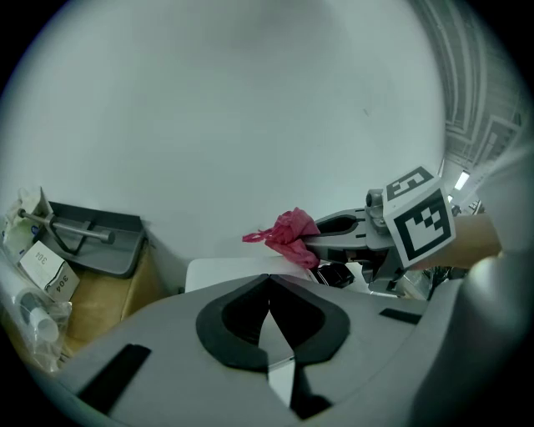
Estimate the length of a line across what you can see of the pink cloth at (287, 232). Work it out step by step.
True size ≈ 6.7 cm
Endpoints: (279, 253), (299, 208)
Apparent size = sqrt((299 - 279)^2 + (253 - 208)^2) = 49 px
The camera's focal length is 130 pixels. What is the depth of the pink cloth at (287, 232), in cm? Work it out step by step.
Distance = focal length * true size / apparent size = 130 * 6.7 / 49 = 17.8 cm
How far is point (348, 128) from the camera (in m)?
0.219
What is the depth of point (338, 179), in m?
0.281
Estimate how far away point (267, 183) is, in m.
0.226
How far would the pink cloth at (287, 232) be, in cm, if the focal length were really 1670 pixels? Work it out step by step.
Distance = focal length * true size / apparent size = 1670 * 6.7 / 49 = 228.3 cm
